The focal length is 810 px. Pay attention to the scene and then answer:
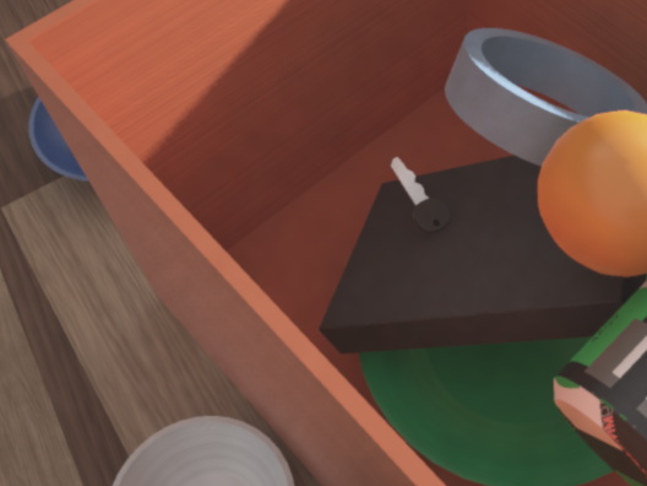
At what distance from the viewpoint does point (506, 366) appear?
45.3cm

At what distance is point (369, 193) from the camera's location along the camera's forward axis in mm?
520

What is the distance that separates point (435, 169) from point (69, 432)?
27.0 cm

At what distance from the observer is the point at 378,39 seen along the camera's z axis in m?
0.462

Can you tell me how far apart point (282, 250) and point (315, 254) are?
0.068ft

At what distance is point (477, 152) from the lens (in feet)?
1.738

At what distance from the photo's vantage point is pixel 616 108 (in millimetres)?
378

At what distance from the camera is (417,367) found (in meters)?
0.453

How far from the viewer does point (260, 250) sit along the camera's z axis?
0.506m

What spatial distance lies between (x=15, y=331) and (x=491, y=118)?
1.110 meters

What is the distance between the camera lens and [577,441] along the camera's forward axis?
42.2 centimetres

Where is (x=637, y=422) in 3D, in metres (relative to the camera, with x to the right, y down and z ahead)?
(0.105, 0.060, 0.263)

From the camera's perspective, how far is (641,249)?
11.01 inches

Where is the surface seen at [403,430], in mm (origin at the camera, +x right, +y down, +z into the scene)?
(42, 98, 424)

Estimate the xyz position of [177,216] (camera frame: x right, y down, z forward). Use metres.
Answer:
(-0.047, -0.008, 0.265)
